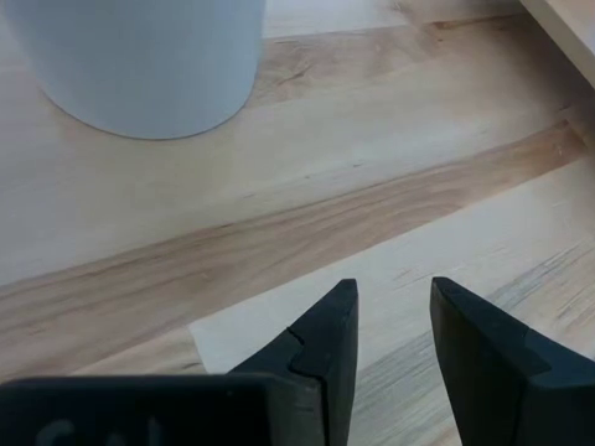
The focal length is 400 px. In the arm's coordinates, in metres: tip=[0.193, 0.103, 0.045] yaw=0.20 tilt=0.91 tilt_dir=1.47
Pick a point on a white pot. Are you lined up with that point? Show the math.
White pot: pixel (145, 62)
Going straight down, the gripper lands at: (334, 339)
Error right in the picture ≈ -0.080 m
Error up in the picture ≈ 0.073 m
Picture right, in the arm's axes = (cos(yaw), sin(yaw)) = (cos(0.20), sin(0.20)) = (0.980, 0.199)
Picture up, in the arm's axes = (-sin(yaw), cos(yaw)) = (-0.199, 0.980)
Move = error right × picture right + error up × picture up = -0.080 × (0.980, 0.199) + 0.073 × (-0.199, 0.980) = (-0.093, 0.056) m
Target = tip + move = (0.193, 0.103) + (-0.093, 0.056) = (0.100, 0.159) m
Length of the move = √((-0.093)² + 0.056²) = 0.109 m
Lined up (within 0.02 m)? 0.109 ≥ 0.02, so no
